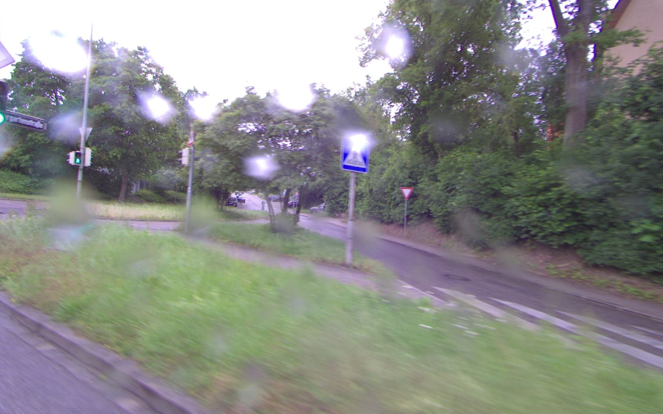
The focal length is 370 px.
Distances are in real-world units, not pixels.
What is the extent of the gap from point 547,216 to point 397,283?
7517mm

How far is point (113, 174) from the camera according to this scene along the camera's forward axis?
40294 millimetres

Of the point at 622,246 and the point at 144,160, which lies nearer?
the point at 622,246

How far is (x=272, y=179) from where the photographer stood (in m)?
11.7

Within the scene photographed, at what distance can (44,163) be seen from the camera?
32.0 m

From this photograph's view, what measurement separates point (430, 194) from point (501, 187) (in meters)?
5.85

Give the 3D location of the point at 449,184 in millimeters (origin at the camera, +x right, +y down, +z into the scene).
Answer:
(6302, -1134, 20061)

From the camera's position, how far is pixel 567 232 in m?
12.6

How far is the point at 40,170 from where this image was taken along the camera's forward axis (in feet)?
107

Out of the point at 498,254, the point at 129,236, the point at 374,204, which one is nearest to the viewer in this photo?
the point at 129,236

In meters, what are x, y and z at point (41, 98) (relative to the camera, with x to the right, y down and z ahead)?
(-25.50, -9.22, 32.32)

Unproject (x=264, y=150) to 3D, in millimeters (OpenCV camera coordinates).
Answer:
(-2162, -1751, 12037)

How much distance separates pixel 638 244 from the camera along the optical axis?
10.2m

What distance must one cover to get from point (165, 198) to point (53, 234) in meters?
42.4

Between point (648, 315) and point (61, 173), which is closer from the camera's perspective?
point (648, 315)

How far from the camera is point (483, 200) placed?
16189 millimetres

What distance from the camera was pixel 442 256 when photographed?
16.3 metres

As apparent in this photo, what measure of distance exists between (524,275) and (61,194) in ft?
119

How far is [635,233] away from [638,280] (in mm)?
1487

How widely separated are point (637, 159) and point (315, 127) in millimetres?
8753

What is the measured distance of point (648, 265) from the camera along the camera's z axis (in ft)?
33.5

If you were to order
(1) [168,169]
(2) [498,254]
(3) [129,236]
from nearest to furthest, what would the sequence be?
(3) [129,236], (2) [498,254], (1) [168,169]

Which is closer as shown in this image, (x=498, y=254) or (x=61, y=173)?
(x=498, y=254)
